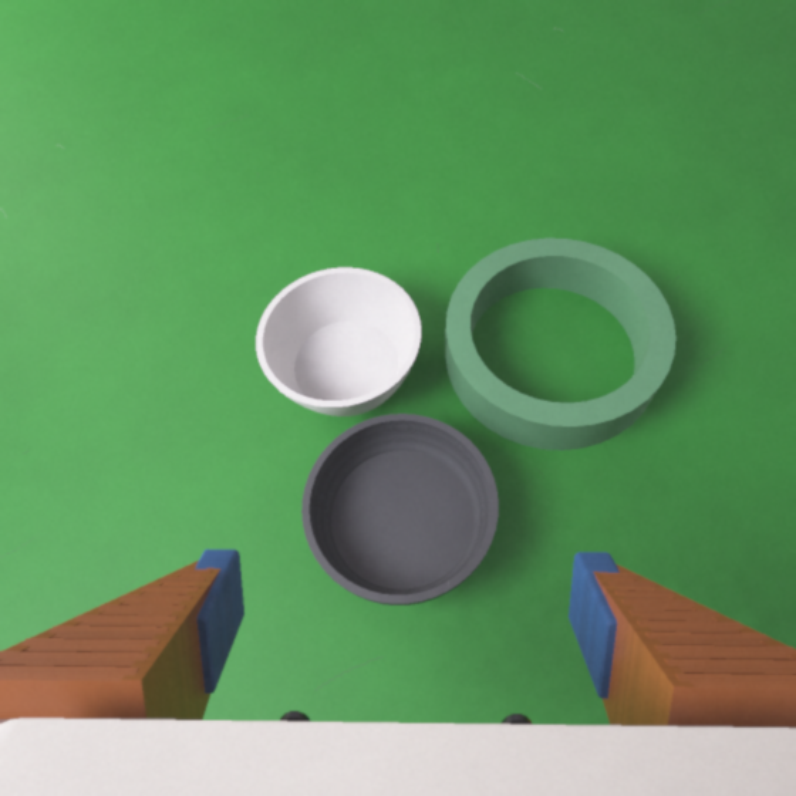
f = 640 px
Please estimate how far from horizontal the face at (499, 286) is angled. 90 deg
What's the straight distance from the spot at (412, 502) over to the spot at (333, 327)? 3.7 inches
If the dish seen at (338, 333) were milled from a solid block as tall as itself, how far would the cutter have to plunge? 1.0 inches
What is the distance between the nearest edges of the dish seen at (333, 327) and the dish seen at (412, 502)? 0.2 inches
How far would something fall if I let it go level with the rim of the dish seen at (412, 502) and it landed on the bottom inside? 0.7 inches
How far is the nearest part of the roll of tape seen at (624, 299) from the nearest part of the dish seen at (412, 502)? 0.7 inches
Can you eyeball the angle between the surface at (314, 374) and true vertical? 90 deg
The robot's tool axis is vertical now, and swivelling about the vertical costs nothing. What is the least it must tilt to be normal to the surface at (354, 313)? 67 deg
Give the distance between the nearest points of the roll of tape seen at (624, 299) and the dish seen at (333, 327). 0.5 inches
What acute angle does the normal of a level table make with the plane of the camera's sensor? 62 deg
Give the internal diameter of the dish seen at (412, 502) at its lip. 2.7 inches
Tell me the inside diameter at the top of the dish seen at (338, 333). 2.6 inches
